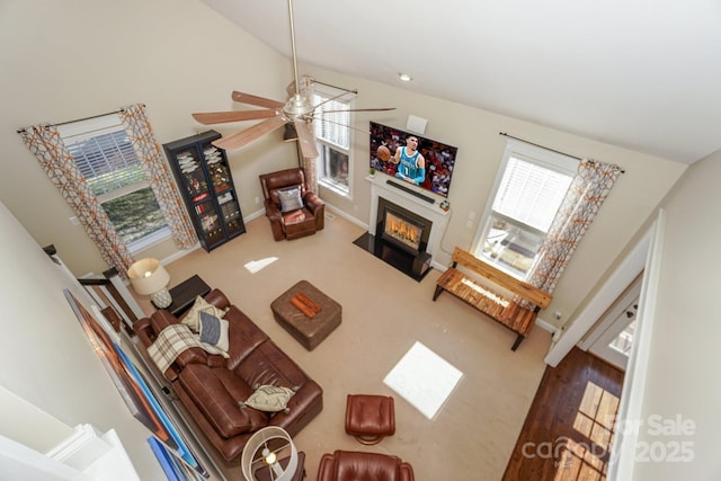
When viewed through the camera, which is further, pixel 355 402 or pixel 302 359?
pixel 302 359

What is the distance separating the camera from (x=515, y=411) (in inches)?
152

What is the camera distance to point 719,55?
58.8 inches

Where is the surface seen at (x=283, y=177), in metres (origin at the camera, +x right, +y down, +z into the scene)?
(-1.46, -1.20, 6.08)

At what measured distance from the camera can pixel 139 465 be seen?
1.08 m

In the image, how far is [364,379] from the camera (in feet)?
13.4

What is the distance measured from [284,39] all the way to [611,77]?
13.1ft

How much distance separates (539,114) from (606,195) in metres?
1.17

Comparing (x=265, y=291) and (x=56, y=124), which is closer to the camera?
(x=56, y=124)

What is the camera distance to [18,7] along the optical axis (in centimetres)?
318

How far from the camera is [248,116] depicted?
2301 millimetres

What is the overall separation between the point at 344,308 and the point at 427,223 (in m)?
1.91

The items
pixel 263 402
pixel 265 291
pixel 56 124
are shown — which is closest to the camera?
pixel 263 402

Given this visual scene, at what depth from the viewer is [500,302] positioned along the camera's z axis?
4.70 meters

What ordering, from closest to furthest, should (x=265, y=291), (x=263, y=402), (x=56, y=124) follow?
1. (x=263, y=402)
2. (x=56, y=124)
3. (x=265, y=291)

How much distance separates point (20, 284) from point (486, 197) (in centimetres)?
450

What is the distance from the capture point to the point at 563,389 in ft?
13.4

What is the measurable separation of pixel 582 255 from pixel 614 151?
4.28 ft

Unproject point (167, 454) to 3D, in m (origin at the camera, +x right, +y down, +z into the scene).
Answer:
(-0.92, 1.02, 1.53)

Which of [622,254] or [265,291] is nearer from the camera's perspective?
[622,254]

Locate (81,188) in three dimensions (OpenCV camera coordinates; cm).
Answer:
(-353, -66, 407)

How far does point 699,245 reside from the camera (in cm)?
178

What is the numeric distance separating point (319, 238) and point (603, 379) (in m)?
4.80
